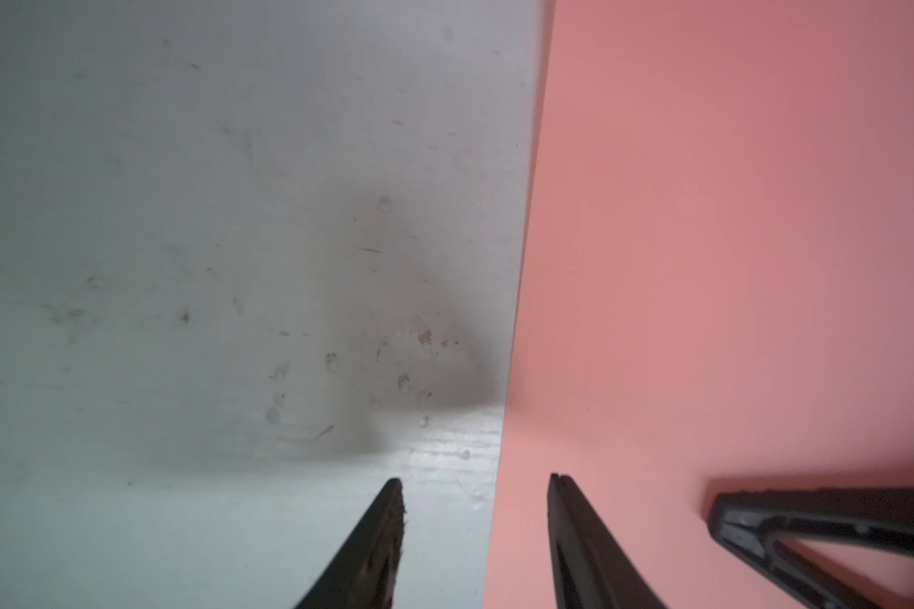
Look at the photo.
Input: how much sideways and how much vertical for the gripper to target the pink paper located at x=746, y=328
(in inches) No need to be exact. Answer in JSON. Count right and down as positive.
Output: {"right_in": 4, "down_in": -1}
